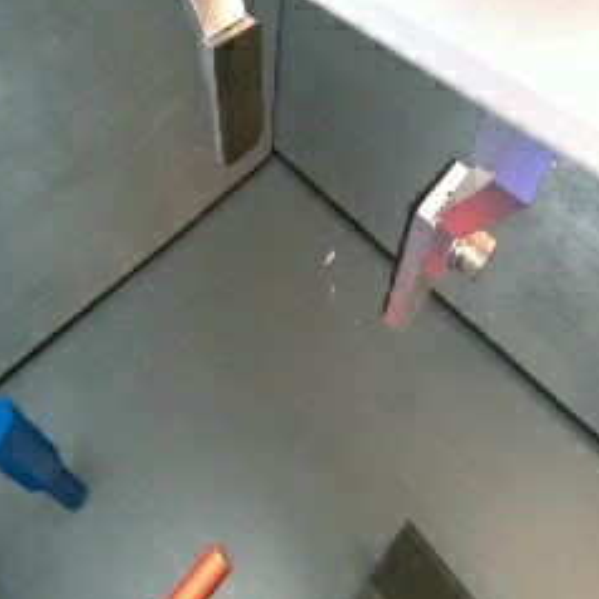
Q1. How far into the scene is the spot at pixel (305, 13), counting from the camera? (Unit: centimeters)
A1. 36.6 cm.

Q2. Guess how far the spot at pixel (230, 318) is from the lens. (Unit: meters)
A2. 0.342 m.

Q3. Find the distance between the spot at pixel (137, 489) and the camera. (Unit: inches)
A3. 10.8 in.

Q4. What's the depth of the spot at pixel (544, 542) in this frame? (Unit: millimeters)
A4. 268 mm.

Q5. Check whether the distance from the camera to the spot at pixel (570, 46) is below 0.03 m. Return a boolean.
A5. False

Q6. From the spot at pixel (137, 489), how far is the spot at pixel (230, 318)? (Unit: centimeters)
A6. 12.4 cm.

